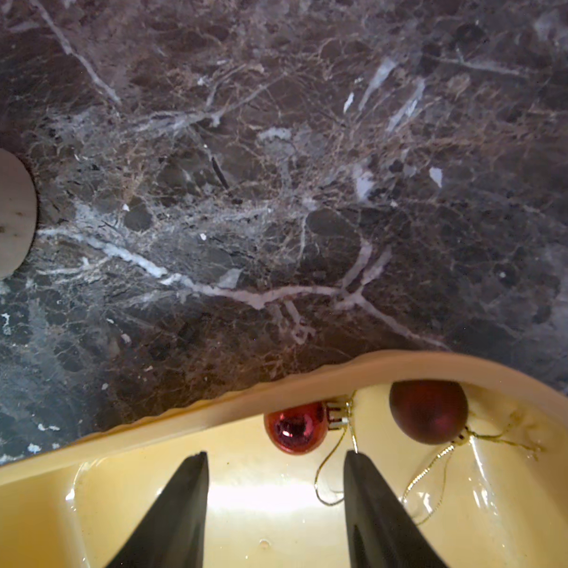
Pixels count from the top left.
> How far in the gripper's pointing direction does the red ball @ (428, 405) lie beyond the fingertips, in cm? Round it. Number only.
2
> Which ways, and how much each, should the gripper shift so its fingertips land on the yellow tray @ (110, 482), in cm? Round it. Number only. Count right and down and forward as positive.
-9, 7, 4
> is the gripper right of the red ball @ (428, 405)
no
